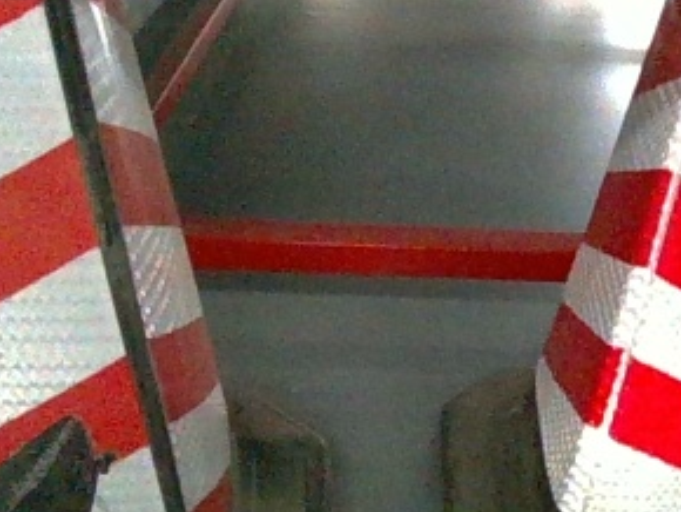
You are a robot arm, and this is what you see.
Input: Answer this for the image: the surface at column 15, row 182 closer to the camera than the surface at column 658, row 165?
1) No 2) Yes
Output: 2)
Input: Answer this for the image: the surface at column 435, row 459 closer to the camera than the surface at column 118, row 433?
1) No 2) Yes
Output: 1)
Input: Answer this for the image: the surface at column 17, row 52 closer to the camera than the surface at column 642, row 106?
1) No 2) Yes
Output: 2)
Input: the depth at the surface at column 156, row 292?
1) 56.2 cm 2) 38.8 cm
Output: 1)
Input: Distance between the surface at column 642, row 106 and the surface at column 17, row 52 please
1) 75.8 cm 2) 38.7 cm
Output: 2)
